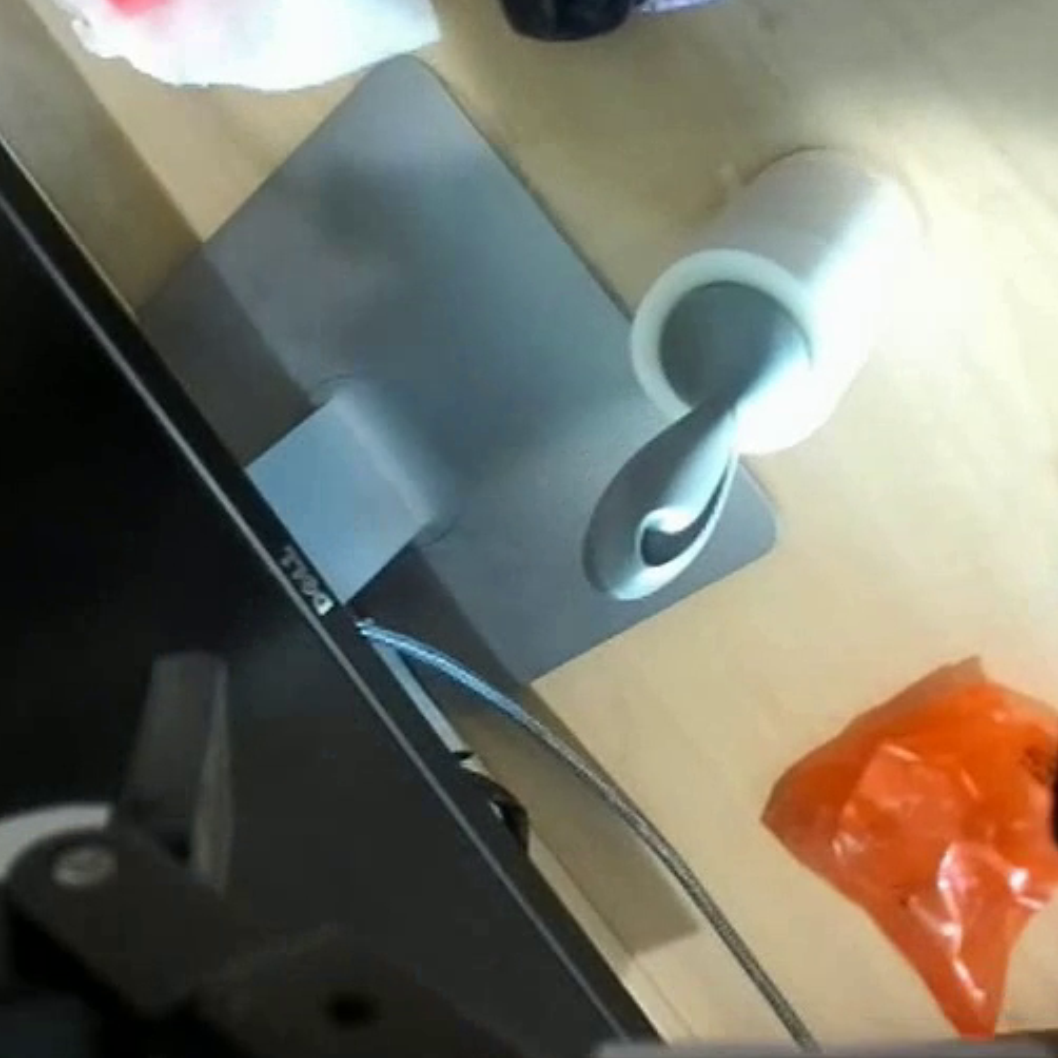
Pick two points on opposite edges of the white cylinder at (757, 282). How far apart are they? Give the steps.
Actual size: about 6.3 cm
Opposite edges: (694, 240), (866, 355)
Size in pixels = sqrt((866 - 694)^2 + (355 - 240)^2) = 207 px
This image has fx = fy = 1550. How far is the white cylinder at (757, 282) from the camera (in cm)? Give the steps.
Distance = focal length * actual size / size in pixels = 1550 * 6.3 / 207 = 47.2 cm
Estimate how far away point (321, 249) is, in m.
0.646
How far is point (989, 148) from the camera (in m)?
0.508
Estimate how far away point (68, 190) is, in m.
0.708
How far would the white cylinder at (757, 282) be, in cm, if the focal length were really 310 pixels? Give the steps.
Distance = focal length * actual size / size in pixels = 310 * 6.3 / 207 = 9.4 cm
